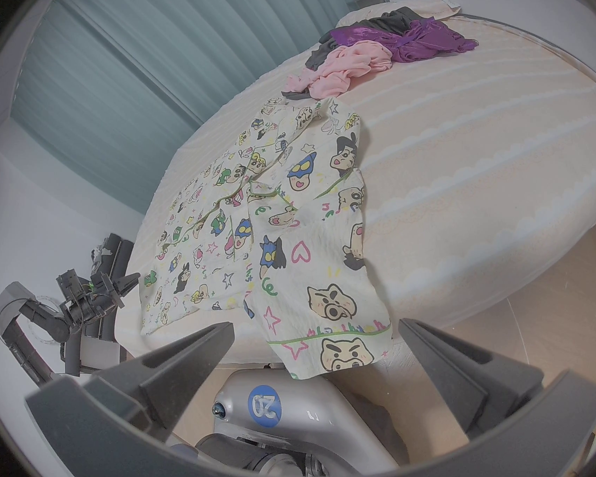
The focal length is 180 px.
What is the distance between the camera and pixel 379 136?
21.4cm

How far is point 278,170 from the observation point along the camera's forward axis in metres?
0.305

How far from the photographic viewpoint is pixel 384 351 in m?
0.135

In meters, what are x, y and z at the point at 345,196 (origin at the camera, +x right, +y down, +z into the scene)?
(0.050, -0.044, 0.183)

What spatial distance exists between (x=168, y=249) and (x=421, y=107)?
0.610 metres

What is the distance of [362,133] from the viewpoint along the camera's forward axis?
23.3 cm

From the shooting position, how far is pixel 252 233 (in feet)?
0.849

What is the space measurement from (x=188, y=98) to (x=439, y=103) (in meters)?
1.763

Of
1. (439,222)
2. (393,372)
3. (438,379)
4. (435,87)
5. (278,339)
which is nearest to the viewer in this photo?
(438,379)

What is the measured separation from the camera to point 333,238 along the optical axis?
0.579 ft

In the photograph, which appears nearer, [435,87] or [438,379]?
[438,379]

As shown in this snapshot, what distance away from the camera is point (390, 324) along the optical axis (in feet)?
0.441

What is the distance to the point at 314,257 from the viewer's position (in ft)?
0.542

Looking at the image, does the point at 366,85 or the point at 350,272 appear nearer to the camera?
the point at 350,272

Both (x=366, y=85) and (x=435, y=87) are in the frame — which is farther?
(x=366, y=85)

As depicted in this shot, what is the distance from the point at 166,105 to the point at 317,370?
195.6cm

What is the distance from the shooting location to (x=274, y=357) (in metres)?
0.191

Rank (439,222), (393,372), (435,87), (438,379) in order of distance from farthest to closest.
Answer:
(393,372) → (435,87) → (439,222) → (438,379)

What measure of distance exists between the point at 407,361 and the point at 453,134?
541 millimetres

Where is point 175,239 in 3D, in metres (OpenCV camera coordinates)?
(-0.312, 0.004, 0.414)

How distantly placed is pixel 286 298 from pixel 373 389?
48.0cm

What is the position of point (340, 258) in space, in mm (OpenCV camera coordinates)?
(37, 18, 158)

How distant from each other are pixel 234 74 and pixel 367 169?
5.221 feet
